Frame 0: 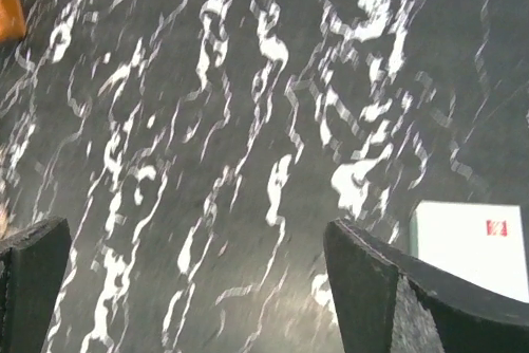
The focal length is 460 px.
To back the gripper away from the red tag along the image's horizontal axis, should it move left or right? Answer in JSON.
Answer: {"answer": "left"}
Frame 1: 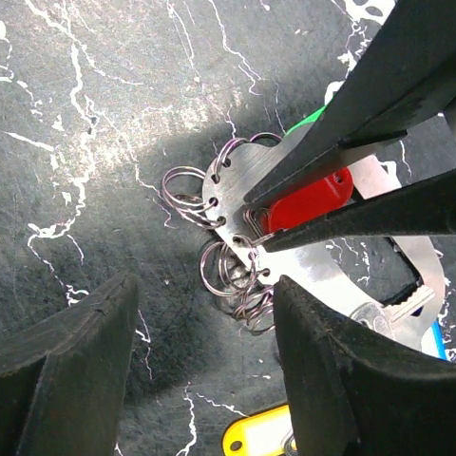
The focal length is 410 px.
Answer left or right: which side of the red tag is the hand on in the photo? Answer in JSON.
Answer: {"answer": "left"}
